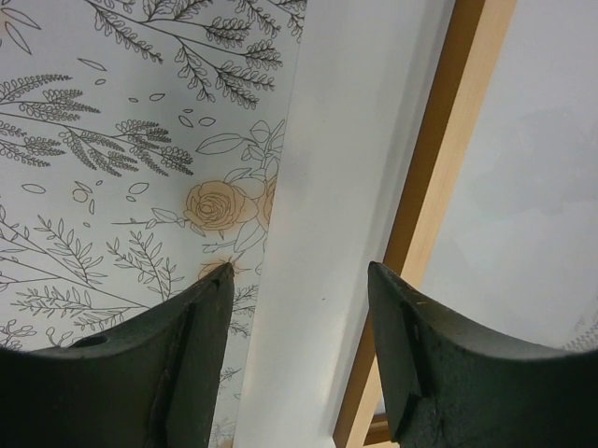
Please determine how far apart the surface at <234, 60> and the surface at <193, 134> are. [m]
roughly 0.035 m
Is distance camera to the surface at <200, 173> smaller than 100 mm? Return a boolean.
false
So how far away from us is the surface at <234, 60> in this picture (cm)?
roughly 14.8 cm
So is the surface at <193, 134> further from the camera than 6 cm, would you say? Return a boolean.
true
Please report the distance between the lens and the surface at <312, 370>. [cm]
roughly 25.1 cm
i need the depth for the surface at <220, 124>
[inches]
roughly 6.2 in
